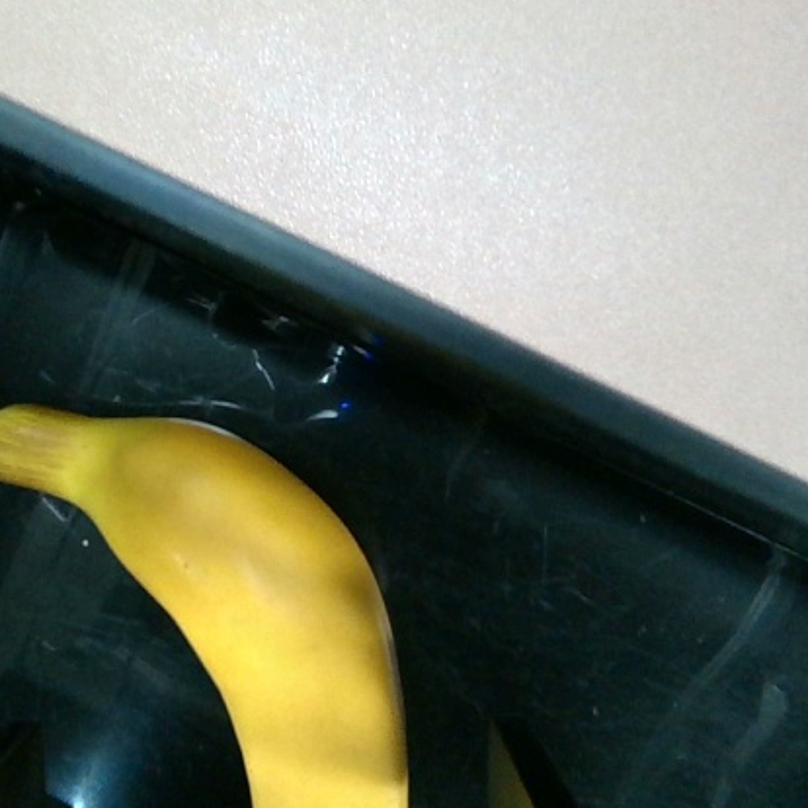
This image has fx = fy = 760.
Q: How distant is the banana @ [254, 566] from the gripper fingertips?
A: ~4.7 cm.
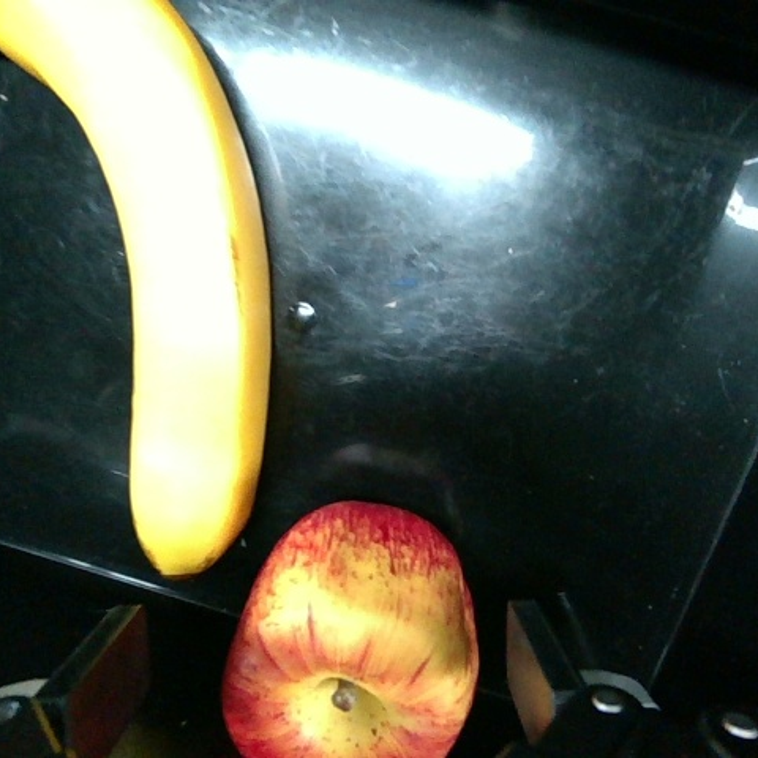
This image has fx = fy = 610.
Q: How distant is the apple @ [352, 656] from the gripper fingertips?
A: ~2.2 cm.
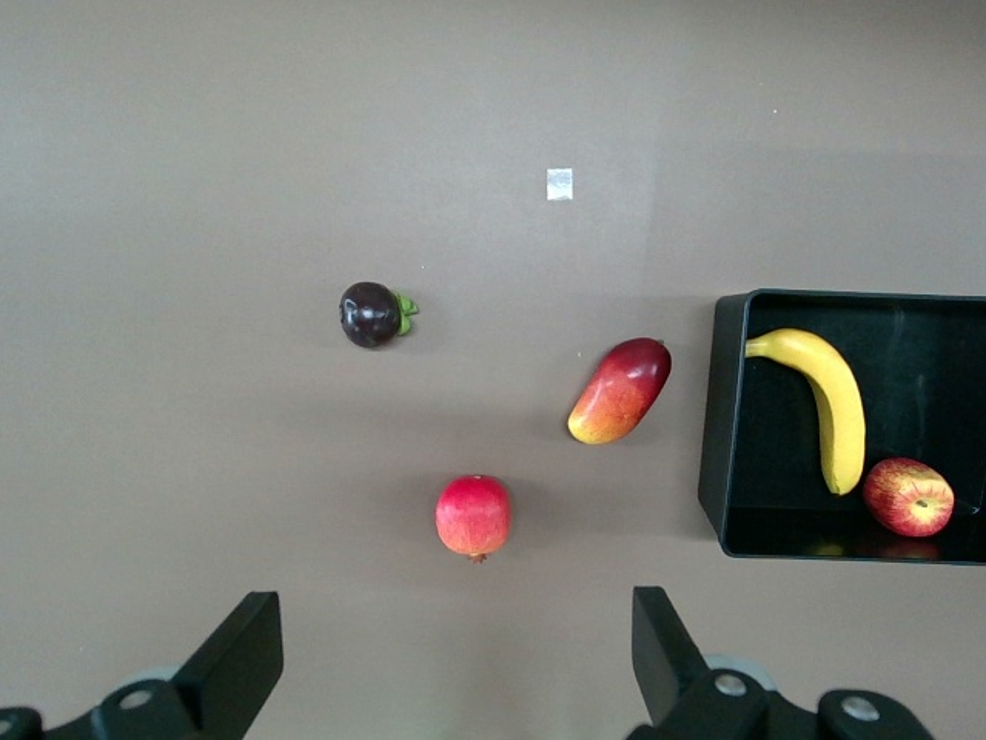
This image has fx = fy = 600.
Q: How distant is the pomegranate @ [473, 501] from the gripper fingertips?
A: ~41.4 cm.
